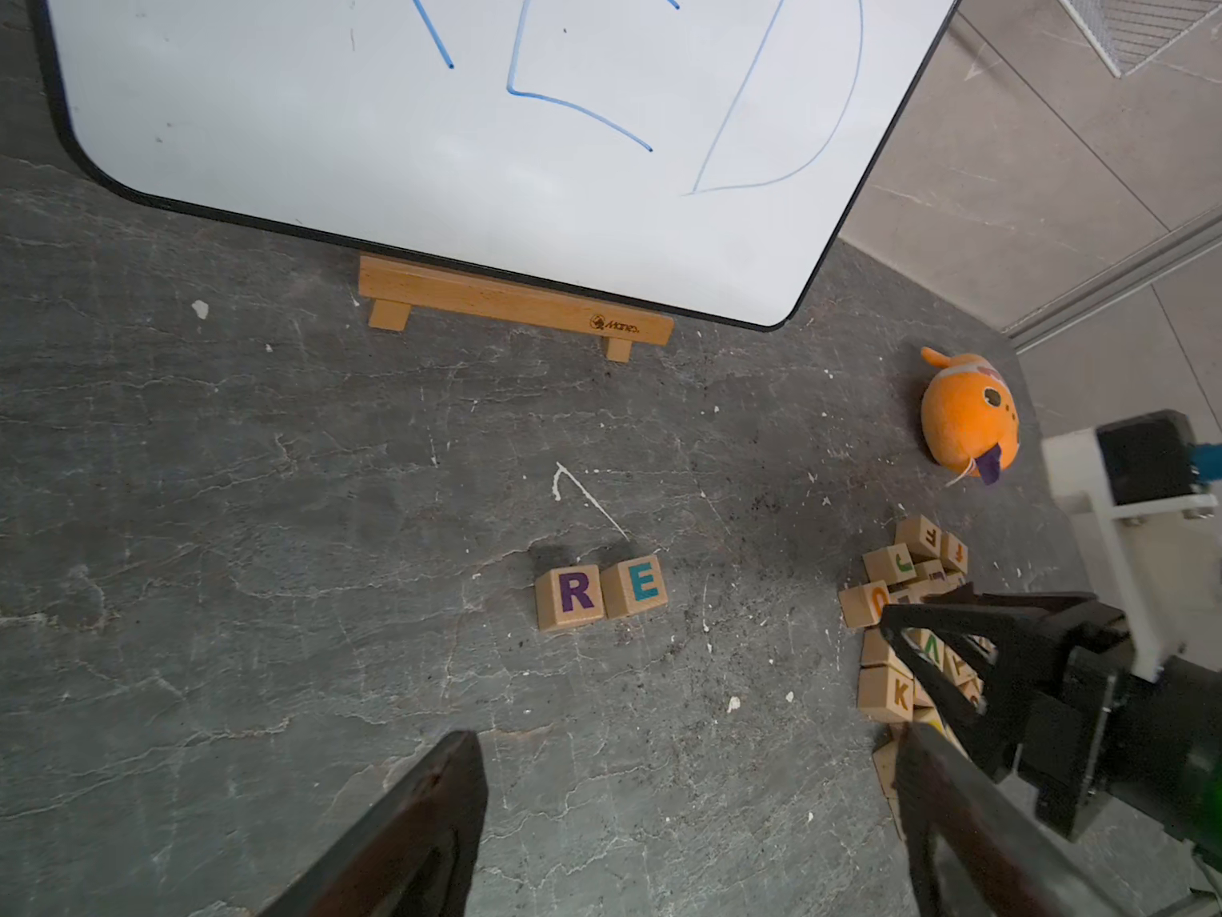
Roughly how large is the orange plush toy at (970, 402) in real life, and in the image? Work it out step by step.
Physical size ≈ 12.2 cm
Opposite edges: (970, 354), (970, 474)
Size in the image = 474 - 354 = 120 px
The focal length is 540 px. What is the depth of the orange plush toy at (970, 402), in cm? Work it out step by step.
Distance = focal length * physical size / size in the image = 540 * 12.2 / 120 = 54.9 cm
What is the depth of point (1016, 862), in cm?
6.3
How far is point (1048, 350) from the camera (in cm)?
85.4
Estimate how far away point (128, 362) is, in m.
0.256
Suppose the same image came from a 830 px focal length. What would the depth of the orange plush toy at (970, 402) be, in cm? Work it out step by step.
Distance = focal length * physical size / size in the image = 830 * 12.2 / 120 = 84.4 cm
